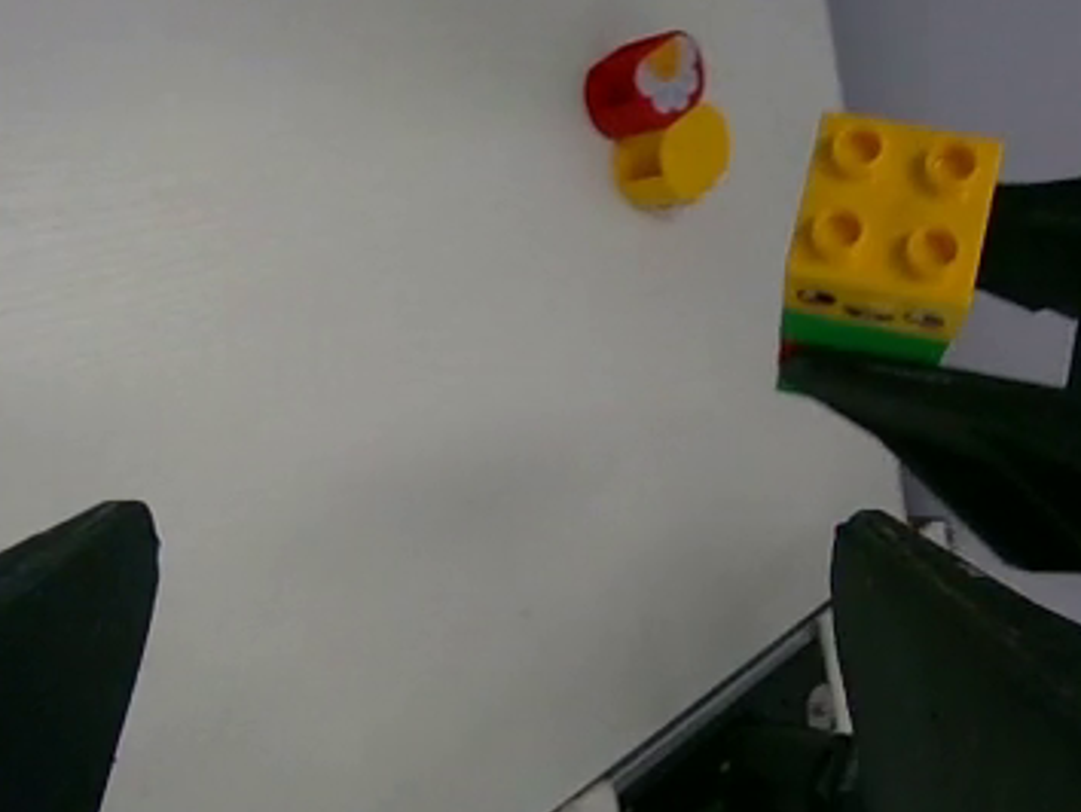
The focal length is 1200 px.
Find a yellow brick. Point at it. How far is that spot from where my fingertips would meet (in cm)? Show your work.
Where the fingertips would meet: pixel (484, 530), depth ~ 14.9 cm
Yellow brick: pixel (896, 206), depth ~ 20.3 cm
Ahead = object depth - fingertip depth = 20.3 - 14.9 = 5.4 cm
Right of the fingertips ~ 6.8 cm
Down from the fingertips ~ -4.9 cm
Straight-line distance = sqrt(ahead**2 + right**2 + down**2) = sqrt(5.4**2 + 6.8**2 + (-4.9)**2) = 10.0 cm
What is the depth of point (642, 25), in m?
0.615
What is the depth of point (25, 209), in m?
0.375
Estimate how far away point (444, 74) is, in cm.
51.2
